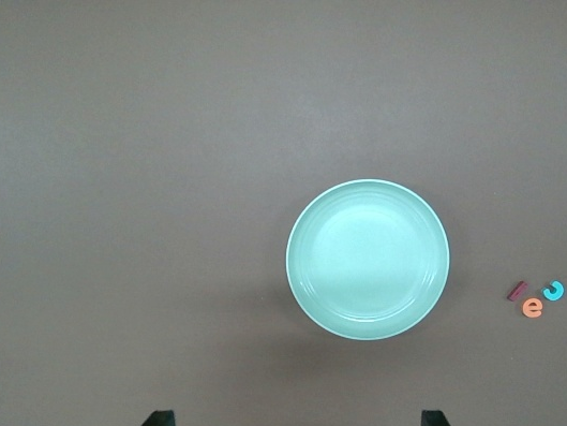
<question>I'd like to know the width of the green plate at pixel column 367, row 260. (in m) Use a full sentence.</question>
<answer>In reality, the green plate at pixel column 367, row 260 is 0.197 meters wide.</answer>
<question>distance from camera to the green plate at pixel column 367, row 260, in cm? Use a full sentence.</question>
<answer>The distance between the lens and the green plate at pixel column 367, row 260 is 52.0 centimeters.</answer>
